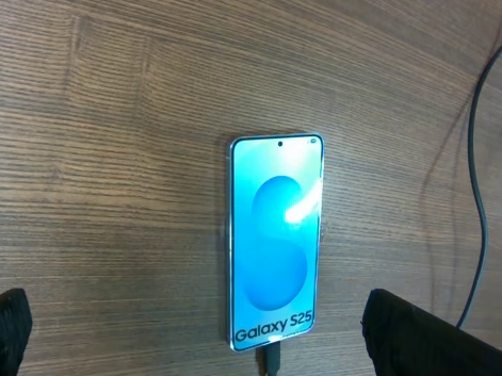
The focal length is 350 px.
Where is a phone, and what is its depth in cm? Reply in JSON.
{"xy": [275, 184], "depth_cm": 22.1}
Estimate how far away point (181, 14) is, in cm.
18.7
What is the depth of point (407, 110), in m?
0.272
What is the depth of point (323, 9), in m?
0.224
